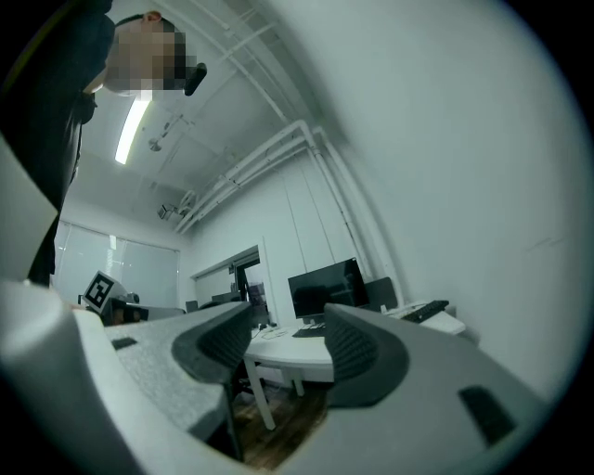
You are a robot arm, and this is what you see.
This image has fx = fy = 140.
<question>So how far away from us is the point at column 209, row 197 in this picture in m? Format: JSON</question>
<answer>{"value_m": 2.02}</answer>
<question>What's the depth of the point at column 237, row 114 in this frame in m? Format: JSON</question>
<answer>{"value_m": 1.67}</answer>
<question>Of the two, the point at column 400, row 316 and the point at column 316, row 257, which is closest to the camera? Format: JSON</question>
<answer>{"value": "point at column 400, row 316"}</answer>
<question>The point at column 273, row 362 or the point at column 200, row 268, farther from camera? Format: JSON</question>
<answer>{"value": "point at column 200, row 268"}</answer>
